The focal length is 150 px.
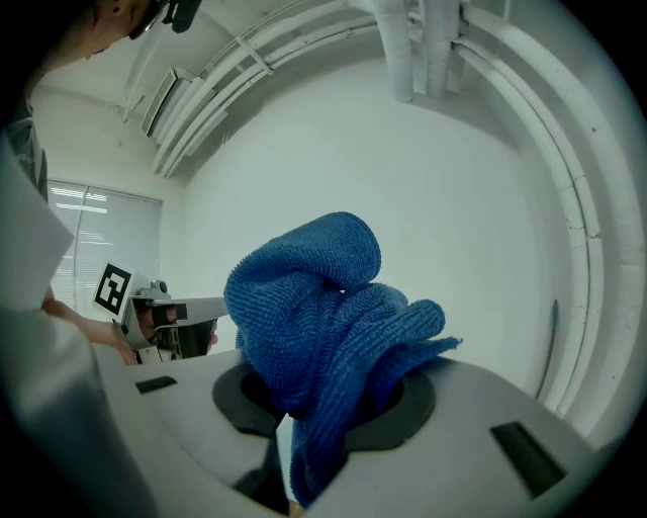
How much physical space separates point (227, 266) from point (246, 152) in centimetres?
95.7

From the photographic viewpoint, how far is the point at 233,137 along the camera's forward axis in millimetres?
1191

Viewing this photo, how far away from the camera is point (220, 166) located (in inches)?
47.63

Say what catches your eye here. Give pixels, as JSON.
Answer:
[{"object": "cloth", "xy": [317, 325]}]

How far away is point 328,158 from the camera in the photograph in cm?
75.4

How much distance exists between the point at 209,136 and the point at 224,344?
2337 mm

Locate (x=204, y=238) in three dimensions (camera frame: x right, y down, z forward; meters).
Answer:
(-1.133, -0.182, 1.221)

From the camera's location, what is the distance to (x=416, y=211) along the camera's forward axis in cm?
58.1

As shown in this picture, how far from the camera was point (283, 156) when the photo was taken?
88.1 cm

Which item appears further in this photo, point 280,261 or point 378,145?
point 378,145

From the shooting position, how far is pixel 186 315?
0.502ft

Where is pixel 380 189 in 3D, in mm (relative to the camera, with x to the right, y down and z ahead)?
(254, -310, 644)

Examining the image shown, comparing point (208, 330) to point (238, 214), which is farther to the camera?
point (238, 214)

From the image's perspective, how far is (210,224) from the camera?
1184 millimetres

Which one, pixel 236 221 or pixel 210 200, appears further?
pixel 210 200

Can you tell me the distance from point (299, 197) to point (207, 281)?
44.07 inches

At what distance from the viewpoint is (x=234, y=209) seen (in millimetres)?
1043

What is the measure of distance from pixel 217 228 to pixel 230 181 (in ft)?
1.34
